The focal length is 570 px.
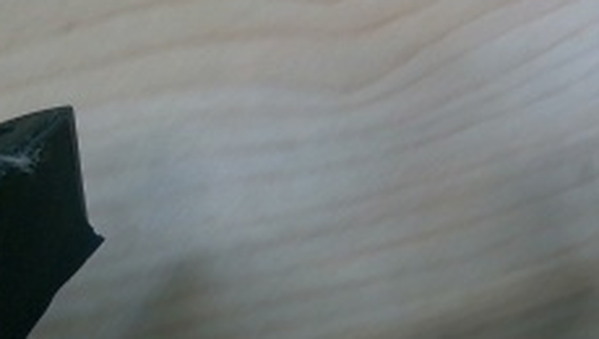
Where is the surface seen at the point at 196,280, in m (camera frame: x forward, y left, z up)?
(0.116, 0.020, -0.022)

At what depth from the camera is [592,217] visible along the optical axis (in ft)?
0.359

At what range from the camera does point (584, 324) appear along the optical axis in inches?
4.06

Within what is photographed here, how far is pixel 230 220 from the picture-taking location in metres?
0.119

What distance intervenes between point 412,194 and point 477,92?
2.8 centimetres

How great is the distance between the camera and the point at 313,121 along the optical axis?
0.125 meters

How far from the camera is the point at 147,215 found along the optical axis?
12.1cm

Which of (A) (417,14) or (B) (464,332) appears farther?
(A) (417,14)

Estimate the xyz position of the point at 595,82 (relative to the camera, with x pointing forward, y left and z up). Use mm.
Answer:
(120, -64, 19)

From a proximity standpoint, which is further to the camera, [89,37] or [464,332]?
[89,37]

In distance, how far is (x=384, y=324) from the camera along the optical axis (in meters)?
0.108

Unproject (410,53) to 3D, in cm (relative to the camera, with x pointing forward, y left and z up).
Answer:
(12.8, -2.6, 2.7)

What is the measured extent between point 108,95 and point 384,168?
6.6 cm

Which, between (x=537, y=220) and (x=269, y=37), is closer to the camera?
(x=537, y=220)

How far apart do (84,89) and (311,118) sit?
0.179 feet

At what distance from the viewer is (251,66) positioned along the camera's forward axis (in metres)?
0.132

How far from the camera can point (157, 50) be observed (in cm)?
13.6

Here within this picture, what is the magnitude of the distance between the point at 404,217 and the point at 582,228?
3.4cm

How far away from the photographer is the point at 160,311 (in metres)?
0.114

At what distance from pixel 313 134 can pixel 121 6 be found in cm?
6.2

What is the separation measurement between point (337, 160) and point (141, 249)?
1.75 inches
